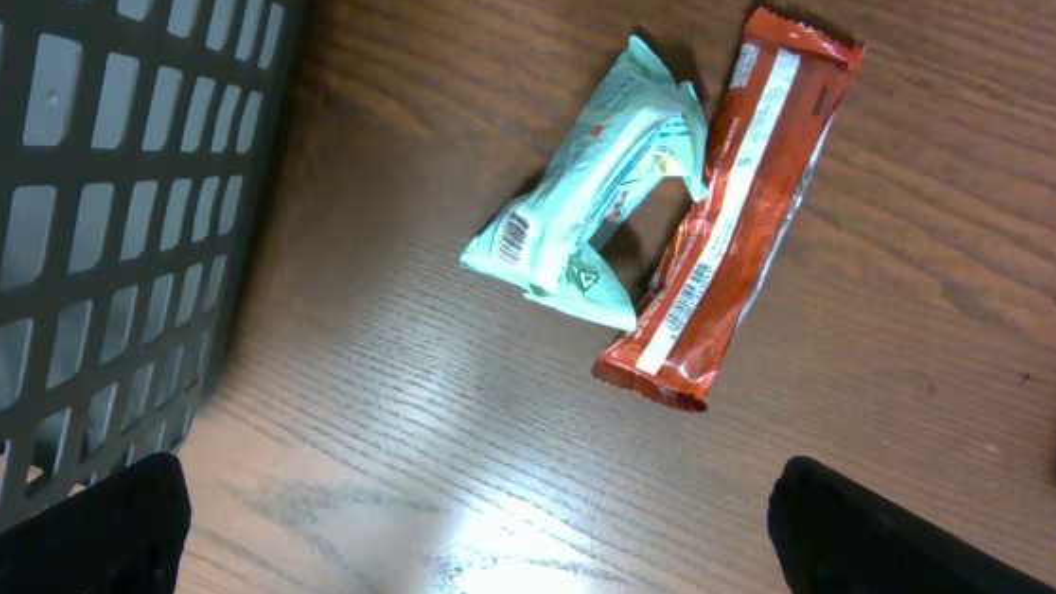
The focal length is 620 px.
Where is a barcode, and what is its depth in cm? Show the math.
Location: (513, 226)
Edge pixels: (507, 264), (518, 214)
Apparent size = √((518 − 507)² + (264 − 214)²) = 51 px
Actual size ≈ 2.3 cm
Depth = focal length × actual size / apparent size = 620 × 2.3 / 51 = 28.0 cm
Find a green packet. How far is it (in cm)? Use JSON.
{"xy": [634, 140], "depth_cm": 23.9}
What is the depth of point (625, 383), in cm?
27.6
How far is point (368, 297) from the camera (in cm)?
31.4
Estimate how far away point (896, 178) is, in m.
0.27
